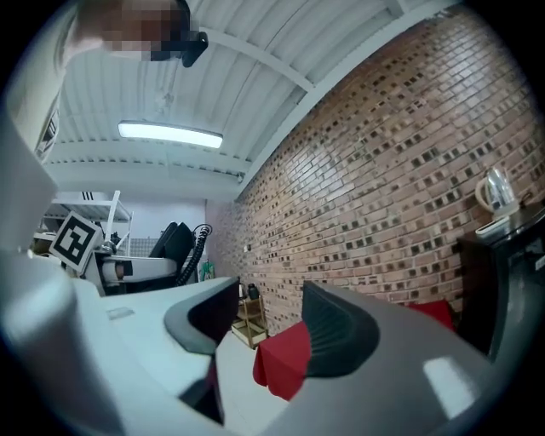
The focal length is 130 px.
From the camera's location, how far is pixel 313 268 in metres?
1.073

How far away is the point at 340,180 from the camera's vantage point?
36.40 inches

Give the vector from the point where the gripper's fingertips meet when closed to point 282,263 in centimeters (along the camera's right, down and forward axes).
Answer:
(10.9, 47.1, 126.2)

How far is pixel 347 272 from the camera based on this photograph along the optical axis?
853 millimetres

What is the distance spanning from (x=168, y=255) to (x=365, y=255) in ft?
3.384

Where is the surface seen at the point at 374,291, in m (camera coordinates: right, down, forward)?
(0.713, 0.533, 0.690)

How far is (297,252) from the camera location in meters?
1.217

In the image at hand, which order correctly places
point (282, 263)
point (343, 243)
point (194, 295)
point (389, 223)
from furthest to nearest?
point (282, 263) > point (343, 243) > point (389, 223) > point (194, 295)

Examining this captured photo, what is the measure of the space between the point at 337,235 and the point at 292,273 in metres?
0.629

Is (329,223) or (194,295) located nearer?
(194,295)

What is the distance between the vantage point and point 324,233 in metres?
1.012

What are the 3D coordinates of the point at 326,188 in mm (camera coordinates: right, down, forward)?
(447, -231, 1015)

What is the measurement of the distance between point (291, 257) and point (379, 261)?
78.9 centimetres

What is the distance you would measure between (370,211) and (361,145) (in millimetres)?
503

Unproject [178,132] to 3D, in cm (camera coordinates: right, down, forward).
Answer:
(-128.1, -113.6, 132.3)

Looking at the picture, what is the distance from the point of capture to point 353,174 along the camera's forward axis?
84.0 cm

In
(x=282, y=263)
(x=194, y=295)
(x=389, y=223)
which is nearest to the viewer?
(x=194, y=295)

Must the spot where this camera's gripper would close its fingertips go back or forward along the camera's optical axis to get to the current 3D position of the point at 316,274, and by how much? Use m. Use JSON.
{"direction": "forward", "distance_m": 0.943}

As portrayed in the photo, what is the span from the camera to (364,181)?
2.566 ft

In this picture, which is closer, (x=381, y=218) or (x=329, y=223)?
(x=381, y=218)

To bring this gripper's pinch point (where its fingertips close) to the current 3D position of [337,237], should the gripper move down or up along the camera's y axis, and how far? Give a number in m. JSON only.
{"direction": "down", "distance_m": 0.110}

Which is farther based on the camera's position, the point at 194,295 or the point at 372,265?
the point at 372,265

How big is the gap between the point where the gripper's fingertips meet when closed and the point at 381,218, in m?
0.930

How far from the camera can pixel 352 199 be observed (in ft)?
2.803

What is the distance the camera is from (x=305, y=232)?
3.814 feet

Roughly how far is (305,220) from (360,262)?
58.4 cm

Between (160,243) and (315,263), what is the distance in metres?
1.113
